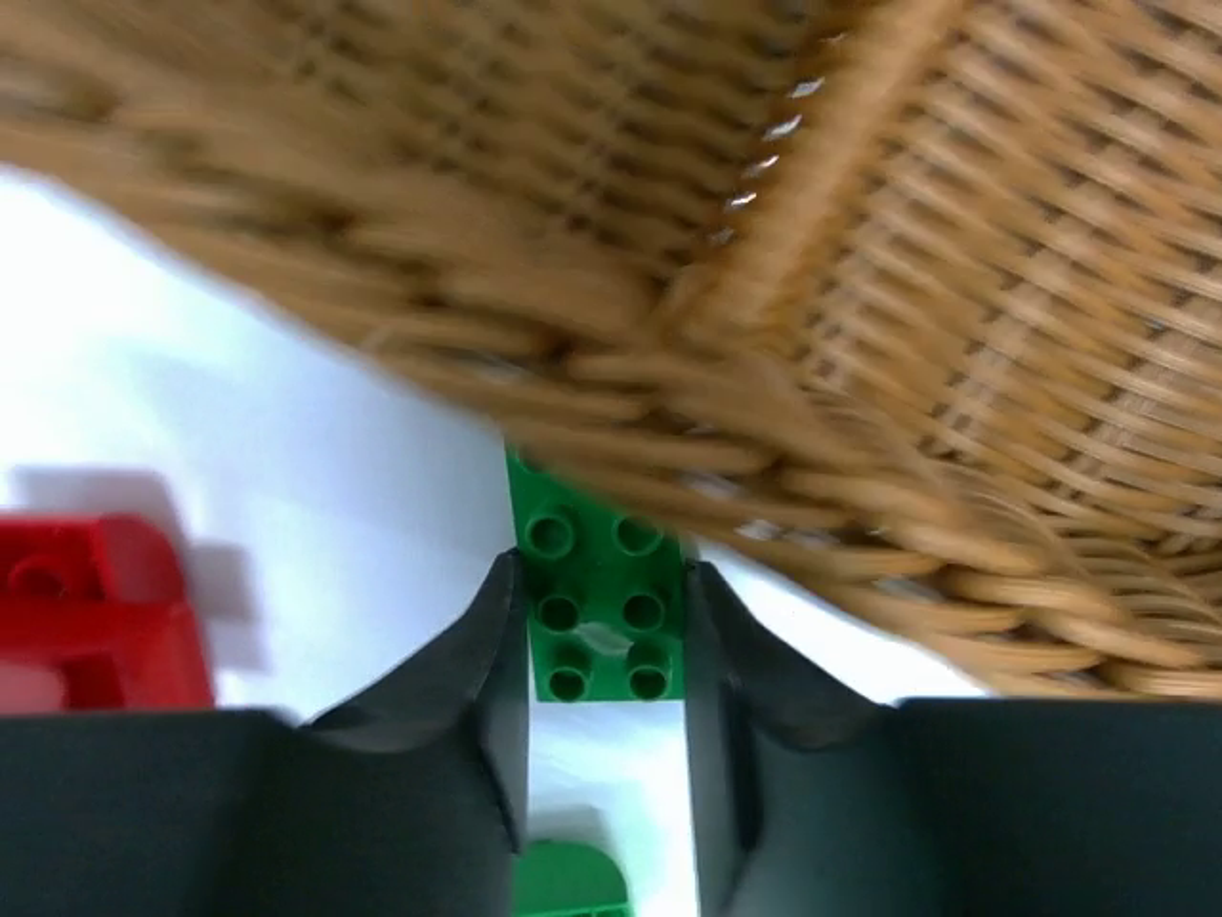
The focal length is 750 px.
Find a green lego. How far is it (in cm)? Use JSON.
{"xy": [604, 574], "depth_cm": 13.5}
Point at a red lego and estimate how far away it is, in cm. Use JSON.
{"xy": [100, 635], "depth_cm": 12.5}
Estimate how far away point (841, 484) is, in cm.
8.0
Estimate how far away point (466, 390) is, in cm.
7.8
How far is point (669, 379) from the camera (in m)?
0.078
